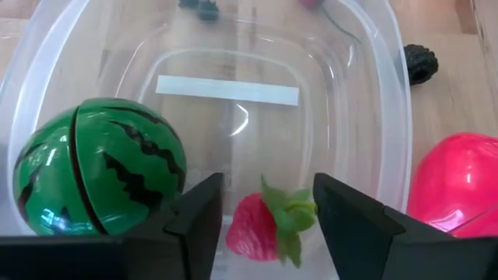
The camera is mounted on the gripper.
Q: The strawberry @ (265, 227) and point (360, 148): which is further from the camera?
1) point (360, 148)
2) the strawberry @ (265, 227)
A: 1
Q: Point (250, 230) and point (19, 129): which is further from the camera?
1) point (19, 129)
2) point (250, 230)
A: 1
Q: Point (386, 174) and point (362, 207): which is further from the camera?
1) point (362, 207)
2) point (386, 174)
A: 2
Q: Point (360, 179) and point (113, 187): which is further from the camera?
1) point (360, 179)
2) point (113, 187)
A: 1
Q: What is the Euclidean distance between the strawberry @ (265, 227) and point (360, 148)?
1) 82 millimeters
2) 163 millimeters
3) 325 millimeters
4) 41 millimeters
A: 1
